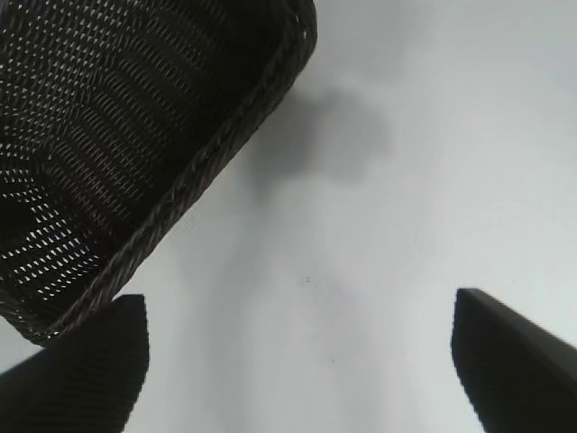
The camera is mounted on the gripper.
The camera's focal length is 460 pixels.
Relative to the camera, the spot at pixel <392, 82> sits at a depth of 33.1 centimeters.
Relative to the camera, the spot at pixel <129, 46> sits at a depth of 36.7 centimeters.
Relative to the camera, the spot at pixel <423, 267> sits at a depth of 32.5 centimeters.
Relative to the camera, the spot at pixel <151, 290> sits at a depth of 39.4 centimeters.
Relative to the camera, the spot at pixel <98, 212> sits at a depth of 38.2 centimeters.
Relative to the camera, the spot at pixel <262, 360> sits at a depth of 36.3 centimeters.
